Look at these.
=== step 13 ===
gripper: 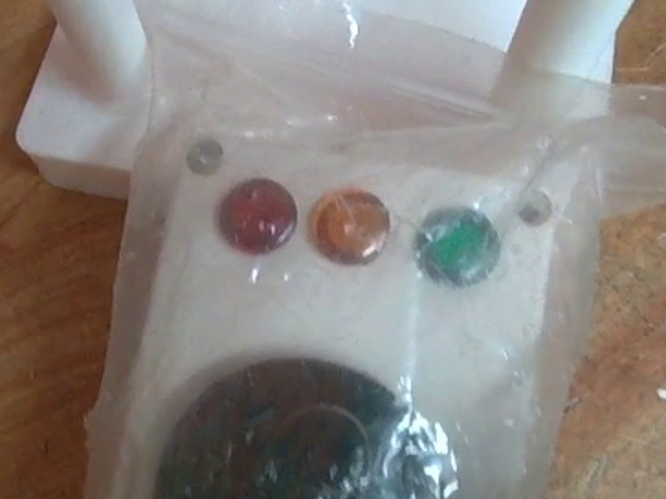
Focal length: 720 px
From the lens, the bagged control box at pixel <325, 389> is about nine centimetres away.
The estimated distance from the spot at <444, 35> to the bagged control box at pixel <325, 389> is nine centimetres.
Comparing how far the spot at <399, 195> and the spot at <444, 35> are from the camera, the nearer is the spot at <399, 195>.
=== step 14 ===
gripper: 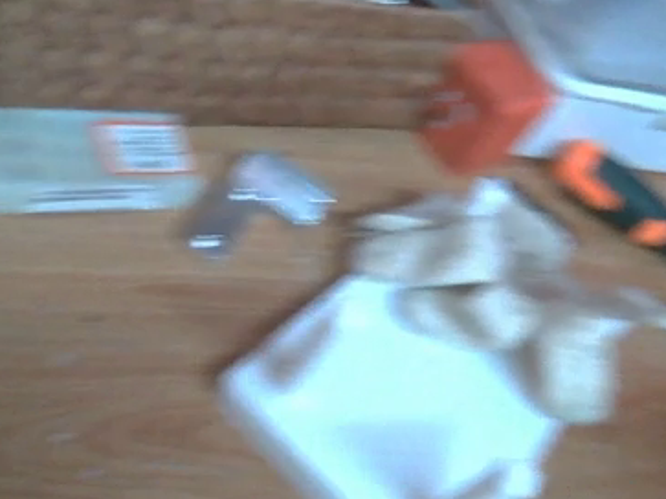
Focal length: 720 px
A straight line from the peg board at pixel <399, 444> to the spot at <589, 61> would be twenty-eight centimetres long.
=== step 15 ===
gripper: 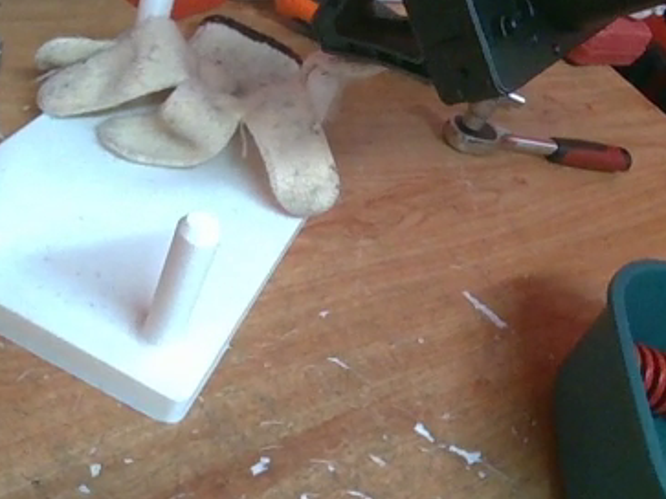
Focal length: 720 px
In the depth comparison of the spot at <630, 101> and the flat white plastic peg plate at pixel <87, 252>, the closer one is the flat white plastic peg plate at pixel <87, 252>.
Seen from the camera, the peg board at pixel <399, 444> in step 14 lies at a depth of thirty centimetres.
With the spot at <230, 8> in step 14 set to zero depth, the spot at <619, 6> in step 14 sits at ten centimetres.
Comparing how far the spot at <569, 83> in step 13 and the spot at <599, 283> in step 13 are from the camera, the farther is the spot at <599, 283> in step 13.
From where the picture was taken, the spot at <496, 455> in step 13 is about ten centimetres away.
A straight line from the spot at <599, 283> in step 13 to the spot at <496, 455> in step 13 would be seven centimetres long.
